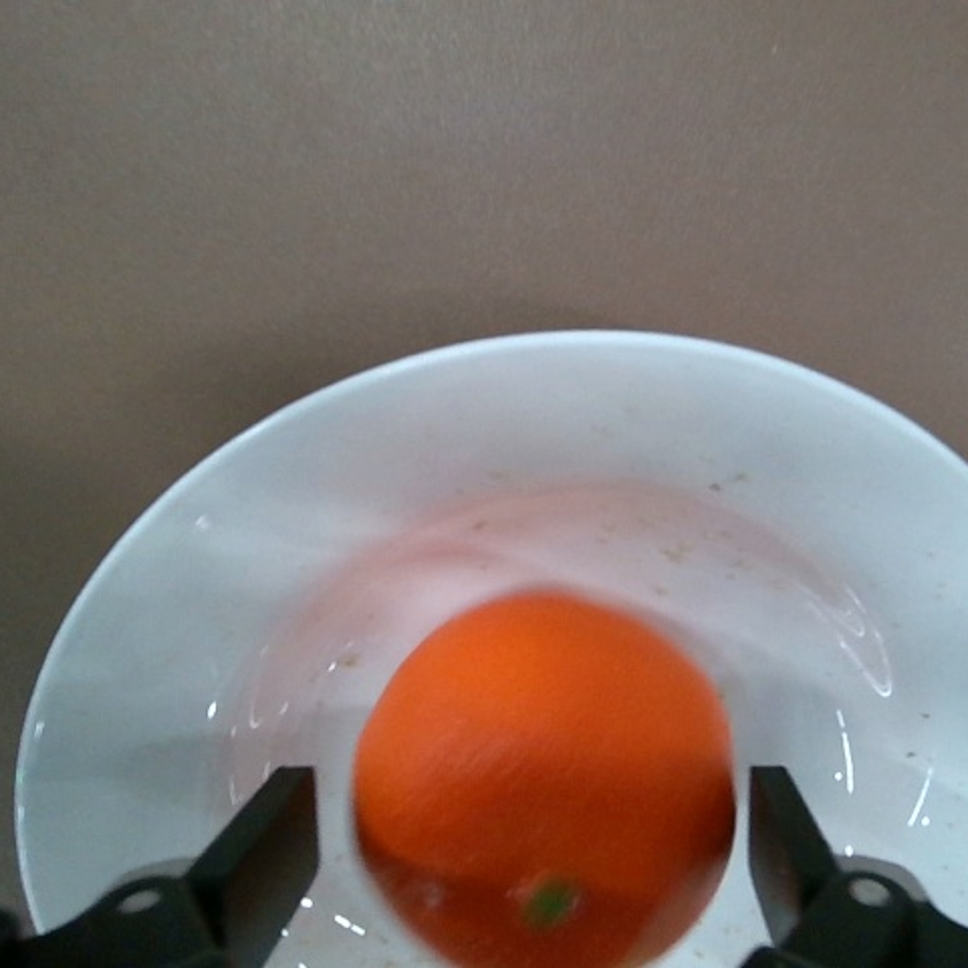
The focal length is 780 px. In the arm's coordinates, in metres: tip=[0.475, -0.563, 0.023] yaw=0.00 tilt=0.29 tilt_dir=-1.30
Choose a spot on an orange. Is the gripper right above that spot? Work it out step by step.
Orange: pixel (539, 759)
Where the gripper would land: (534, 788)
Error right in the image ≈ 0.001 m
Error up in the image ≈ 0.030 m
Image right, in the arm's axes = (cos(yaw), sin(yaw)) = (cos(0.00), sin(0.00)) = (1.000, 0.000)
Image up, in the arm's axes = (-sin(yaw), cos(yaw)) = (0.000, 1.000)
Move = error right × image right + error up × image up = 0.001 × (1.000, 0.000) + 0.030 × (0.000, 1.000) = (0.001, 0.030) m
New position = tip + move = (0.475, -0.563) + (0.001, 0.030) = (0.476, -0.533) m
Length of the move = √(0.001² + 0.030²) = 0.030 m
Lined up (within 0.02 m)? 0.030 ≥ 0.02, so no
